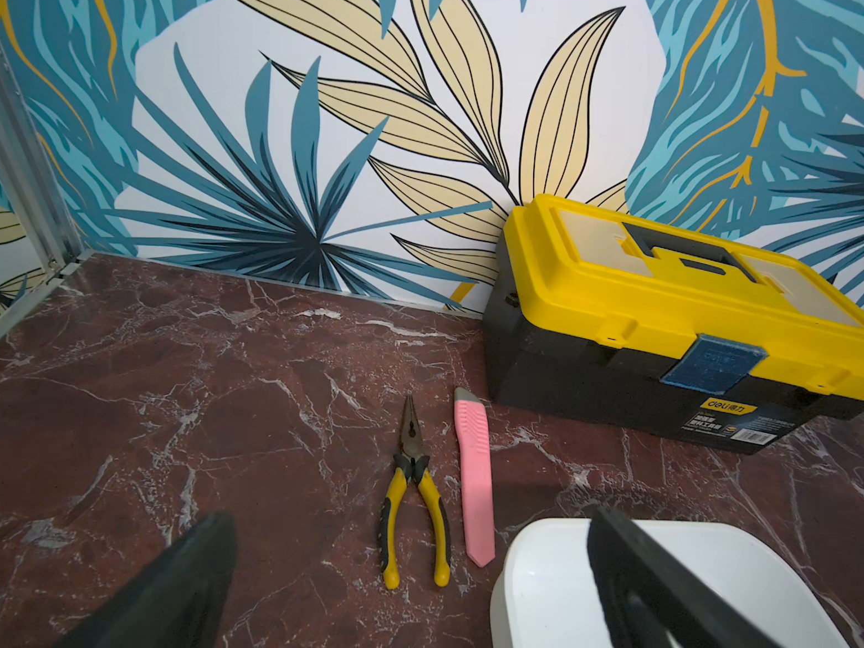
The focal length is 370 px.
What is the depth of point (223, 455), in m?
0.321
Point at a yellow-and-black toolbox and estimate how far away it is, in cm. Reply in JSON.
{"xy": [686, 327], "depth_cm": 32.2}
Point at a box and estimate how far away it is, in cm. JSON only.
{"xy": [543, 588], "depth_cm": 29.6}
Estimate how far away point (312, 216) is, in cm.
46.2
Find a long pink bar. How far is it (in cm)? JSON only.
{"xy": [476, 479], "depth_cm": 34.3}
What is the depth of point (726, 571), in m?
0.313
